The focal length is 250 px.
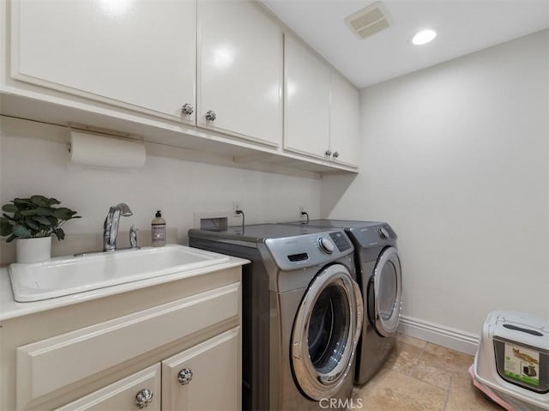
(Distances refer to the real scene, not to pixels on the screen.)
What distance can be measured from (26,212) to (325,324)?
1465mm

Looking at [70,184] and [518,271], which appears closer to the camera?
[70,184]

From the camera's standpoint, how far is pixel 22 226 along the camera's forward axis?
35.3 inches

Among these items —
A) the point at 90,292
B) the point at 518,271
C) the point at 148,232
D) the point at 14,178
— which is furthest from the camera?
the point at 518,271

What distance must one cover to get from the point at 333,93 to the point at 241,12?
101 centimetres

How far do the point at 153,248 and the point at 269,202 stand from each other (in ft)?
3.44

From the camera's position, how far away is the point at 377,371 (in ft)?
5.61

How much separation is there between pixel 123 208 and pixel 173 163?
0.45 m

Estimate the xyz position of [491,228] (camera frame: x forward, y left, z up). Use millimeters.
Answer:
(1843, -1621, -173)

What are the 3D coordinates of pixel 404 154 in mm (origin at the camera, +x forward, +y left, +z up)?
(2223, -1173, 457)

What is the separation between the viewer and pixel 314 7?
4.75ft

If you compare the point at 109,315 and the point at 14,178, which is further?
the point at 14,178

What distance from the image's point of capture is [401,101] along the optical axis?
2246mm

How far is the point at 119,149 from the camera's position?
1143mm

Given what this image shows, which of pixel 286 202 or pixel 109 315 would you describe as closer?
pixel 109 315

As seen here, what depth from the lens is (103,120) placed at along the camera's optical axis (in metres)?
0.99

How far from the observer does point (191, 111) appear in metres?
1.10

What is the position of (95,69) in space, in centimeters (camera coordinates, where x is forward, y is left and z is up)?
(86, 62, 47)

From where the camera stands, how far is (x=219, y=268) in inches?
37.7

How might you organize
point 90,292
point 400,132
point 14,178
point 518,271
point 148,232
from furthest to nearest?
point 400,132 > point 518,271 > point 148,232 > point 14,178 > point 90,292

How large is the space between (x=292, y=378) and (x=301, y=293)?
365 millimetres

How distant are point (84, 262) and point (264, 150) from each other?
3.41ft

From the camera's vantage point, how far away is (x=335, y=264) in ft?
4.19
